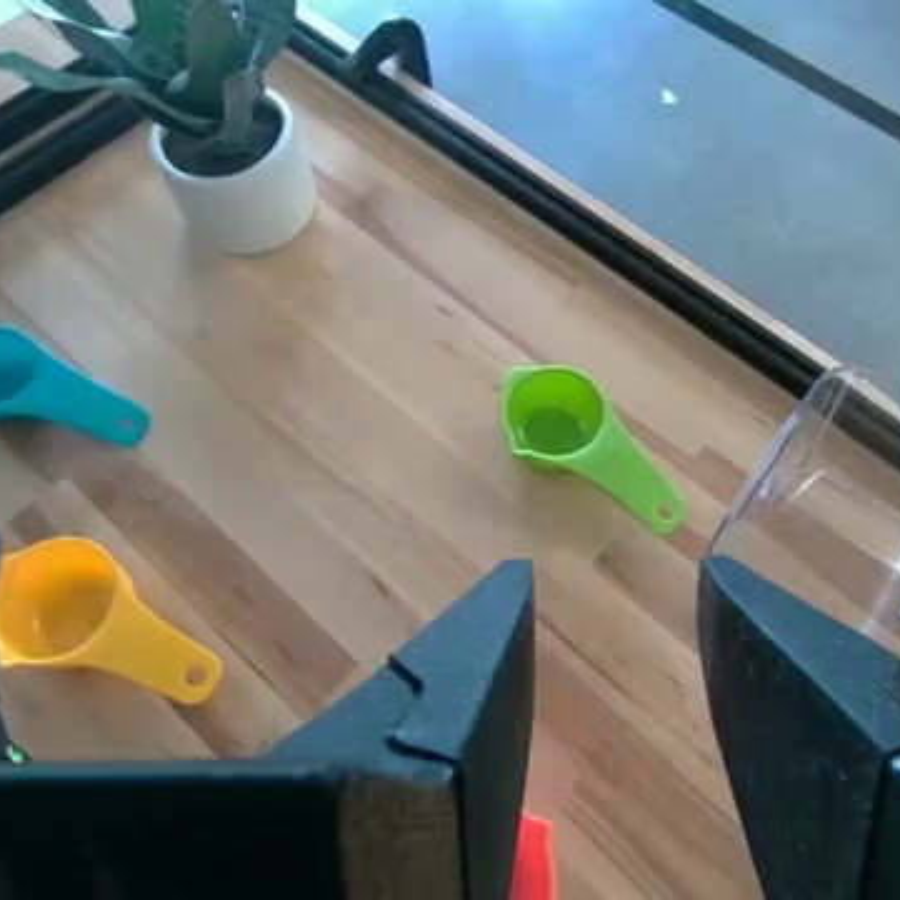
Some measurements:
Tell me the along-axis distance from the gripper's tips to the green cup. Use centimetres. 40.9 cm in the pointing direction.
